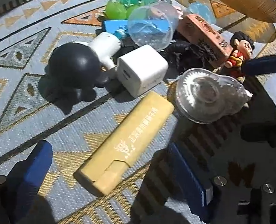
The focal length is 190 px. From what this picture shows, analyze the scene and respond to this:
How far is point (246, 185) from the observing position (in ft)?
0.417

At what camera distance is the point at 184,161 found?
97 millimetres

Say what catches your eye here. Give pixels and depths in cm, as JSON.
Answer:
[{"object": "white cube charger", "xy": [142, 71], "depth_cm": 12.5}]

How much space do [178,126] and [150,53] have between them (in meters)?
0.059

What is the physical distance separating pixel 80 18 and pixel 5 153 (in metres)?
0.158

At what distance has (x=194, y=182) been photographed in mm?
82

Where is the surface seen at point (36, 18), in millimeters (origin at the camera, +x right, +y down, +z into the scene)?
(-115, -107, 170)

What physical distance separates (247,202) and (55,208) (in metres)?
0.107

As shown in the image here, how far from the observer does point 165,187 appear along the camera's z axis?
119 mm

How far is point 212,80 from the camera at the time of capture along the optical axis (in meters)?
0.149

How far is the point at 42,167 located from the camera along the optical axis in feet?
0.297

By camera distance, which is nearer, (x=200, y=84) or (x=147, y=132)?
(x=147, y=132)

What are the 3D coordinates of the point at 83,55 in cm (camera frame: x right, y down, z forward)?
(-3.6, -3.7, 11.5)

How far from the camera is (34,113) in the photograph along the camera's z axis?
12.4 cm

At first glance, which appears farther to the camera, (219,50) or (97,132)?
(219,50)

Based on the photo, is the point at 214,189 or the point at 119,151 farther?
the point at 119,151

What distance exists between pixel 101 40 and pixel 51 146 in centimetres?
8.8

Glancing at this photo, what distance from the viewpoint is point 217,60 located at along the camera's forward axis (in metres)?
0.156
